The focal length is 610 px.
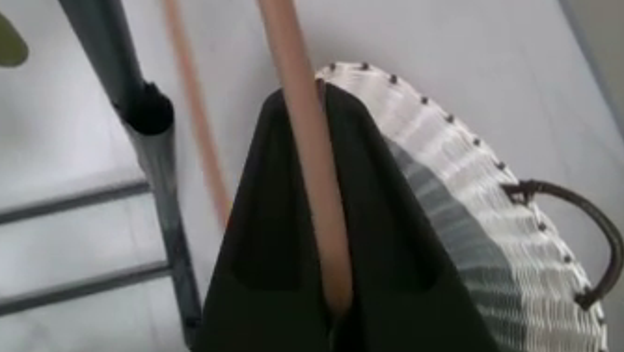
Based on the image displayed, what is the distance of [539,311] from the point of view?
77.0cm

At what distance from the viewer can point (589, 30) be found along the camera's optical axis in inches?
49.99

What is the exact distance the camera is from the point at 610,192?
1241 millimetres

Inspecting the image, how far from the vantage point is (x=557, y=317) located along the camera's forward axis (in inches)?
28.86

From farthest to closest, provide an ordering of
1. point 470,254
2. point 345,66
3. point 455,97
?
point 455,97
point 470,254
point 345,66

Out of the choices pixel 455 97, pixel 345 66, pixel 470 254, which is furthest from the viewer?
pixel 455 97

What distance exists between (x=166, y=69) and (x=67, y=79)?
17.5 centimetres

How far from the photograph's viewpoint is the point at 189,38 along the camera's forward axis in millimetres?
1104

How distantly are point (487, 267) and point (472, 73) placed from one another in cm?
49.5

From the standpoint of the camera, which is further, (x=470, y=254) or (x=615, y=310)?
(x=615, y=310)

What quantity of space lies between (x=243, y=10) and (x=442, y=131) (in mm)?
582

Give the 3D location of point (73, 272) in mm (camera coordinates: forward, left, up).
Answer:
(987, 393, -159)

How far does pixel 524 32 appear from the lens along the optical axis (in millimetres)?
1269

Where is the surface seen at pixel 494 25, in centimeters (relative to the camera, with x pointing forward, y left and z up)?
(125.7, -37.3, 31.2)

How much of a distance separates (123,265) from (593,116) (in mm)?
954

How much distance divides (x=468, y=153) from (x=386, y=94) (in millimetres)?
116

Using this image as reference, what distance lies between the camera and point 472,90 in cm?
121.3

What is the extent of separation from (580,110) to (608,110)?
6.4 cm

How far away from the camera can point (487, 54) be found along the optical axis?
4.058 feet

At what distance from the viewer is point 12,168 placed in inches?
38.80

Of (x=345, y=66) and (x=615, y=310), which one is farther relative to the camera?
(x=615, y=310)

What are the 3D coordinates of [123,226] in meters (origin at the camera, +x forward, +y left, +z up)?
(1.016, 0.319, -0.084)
